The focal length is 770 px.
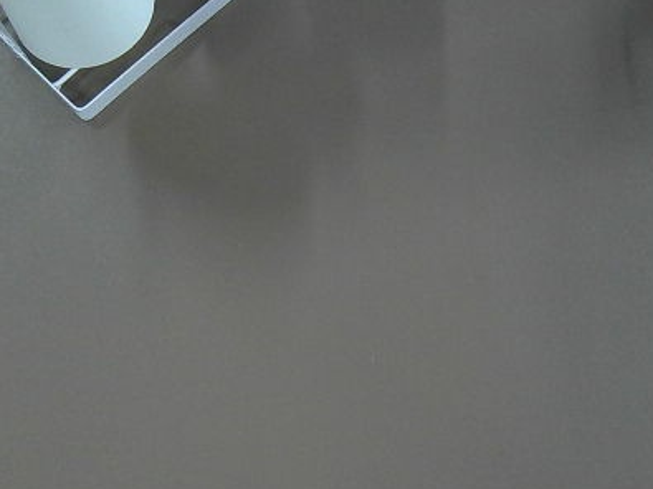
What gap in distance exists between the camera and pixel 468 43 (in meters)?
0.505

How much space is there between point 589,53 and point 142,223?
0.305 metres

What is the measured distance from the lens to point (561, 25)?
0.508 metres

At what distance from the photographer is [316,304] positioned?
454mm

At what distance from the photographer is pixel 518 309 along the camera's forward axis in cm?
45.1

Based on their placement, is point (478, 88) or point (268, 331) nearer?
point (268, 331)

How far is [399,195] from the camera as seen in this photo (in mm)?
473

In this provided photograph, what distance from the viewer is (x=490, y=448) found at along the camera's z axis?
0.427 m

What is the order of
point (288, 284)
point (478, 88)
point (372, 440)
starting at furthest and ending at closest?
point (478, 88)
point (288, 284)
point (372, 440)

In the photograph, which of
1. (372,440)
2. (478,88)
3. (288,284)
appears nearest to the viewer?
(372,440)

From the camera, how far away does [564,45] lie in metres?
0.503

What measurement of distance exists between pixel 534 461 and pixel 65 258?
298 millimetres

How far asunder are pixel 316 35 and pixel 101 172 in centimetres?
16.5

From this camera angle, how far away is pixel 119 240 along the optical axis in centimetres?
46.7

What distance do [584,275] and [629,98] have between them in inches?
4.84

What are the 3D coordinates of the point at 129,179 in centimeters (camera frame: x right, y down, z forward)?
(-12.2, -4.0, 47.9)

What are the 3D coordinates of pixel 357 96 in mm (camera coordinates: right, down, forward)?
(20, -95, 494)

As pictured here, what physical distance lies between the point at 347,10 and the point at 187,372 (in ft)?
0.845

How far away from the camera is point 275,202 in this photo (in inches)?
18.64

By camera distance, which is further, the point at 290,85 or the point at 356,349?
the point at 290,85

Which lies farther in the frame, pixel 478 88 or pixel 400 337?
pixel 478 88

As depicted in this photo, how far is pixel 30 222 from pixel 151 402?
0.446ft

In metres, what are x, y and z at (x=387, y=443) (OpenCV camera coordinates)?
(0.034, 0.112, 0.429)
